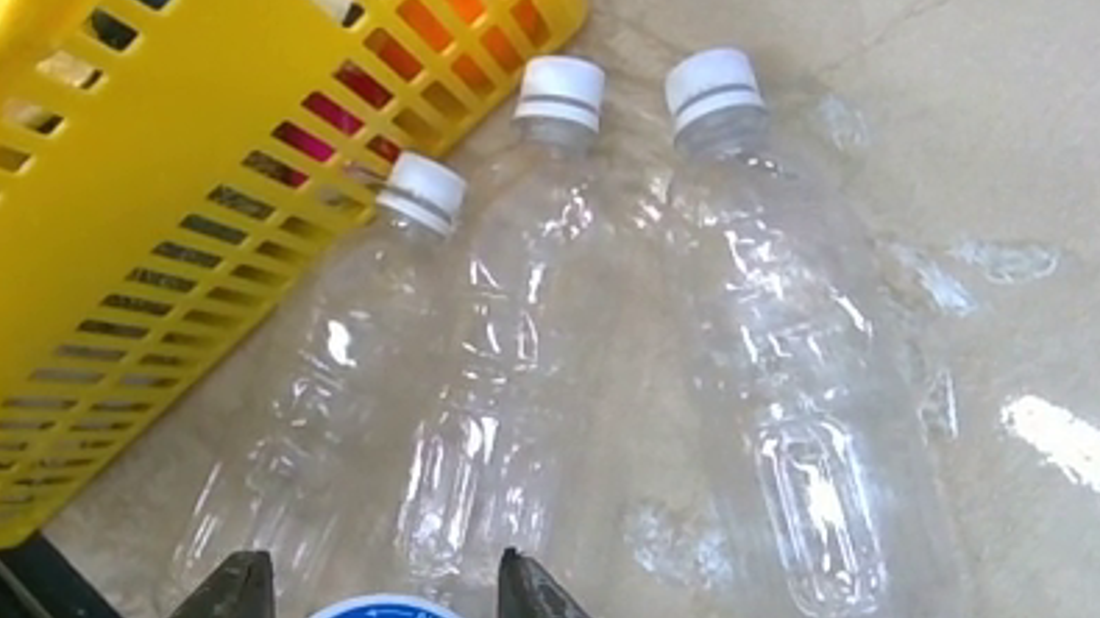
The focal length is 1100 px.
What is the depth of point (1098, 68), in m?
0.349
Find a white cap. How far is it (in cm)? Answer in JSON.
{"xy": [563, 87], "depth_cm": 39.3}
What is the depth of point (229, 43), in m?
0.320
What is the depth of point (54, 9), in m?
0.257
